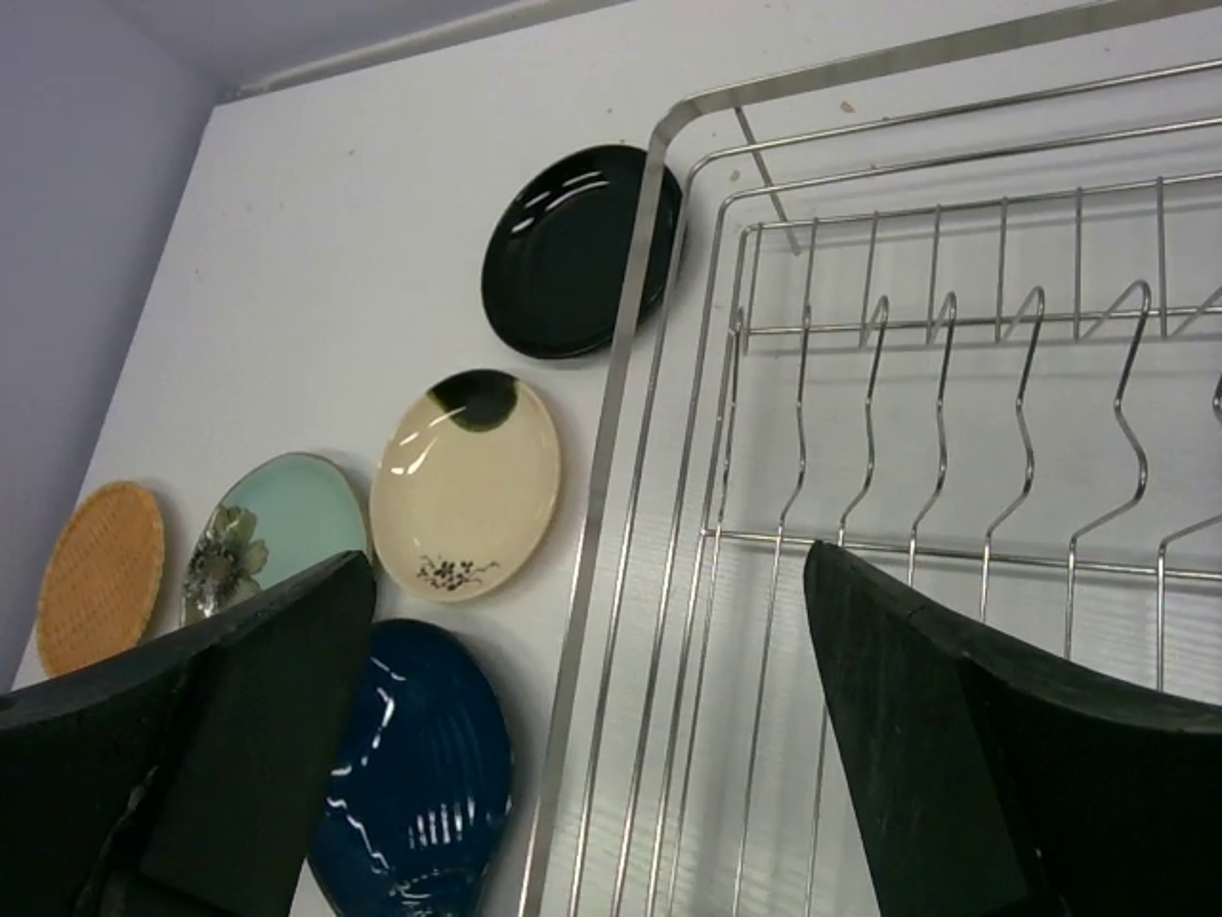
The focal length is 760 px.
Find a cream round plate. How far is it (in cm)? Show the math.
Location: (468, 472)
Endpoints: (413, 593), (519, 381)
Size in the image = sqrt((519 - 413)**2 + (593 - 381)**2) = 237 px
True size ~ 15.0 cm
Depth = focal length * true size / size in the image = 760 * 15.0 / 237 = 48.1 cm
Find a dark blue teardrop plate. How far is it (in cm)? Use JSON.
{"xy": [409, 831], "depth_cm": 42.0}
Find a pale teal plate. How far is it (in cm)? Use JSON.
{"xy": [291, 514], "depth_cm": 56.0}
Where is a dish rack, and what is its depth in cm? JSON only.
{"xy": [927, 354], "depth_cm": 37.2}
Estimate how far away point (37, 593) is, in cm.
73.2
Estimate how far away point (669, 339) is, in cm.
44.8
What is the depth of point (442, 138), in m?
0.607
